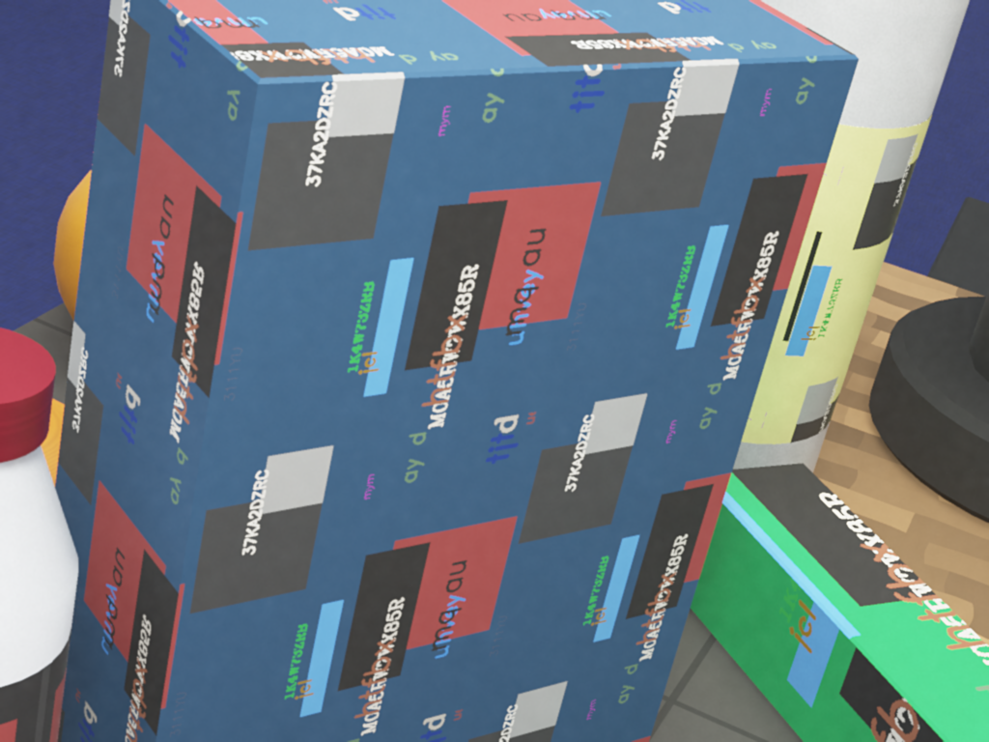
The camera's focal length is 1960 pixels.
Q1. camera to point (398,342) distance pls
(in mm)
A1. It's 400 mm away.

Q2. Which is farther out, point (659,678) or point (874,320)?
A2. Farther: point (874,320)

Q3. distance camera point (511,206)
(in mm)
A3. Estimated at 398 mm.

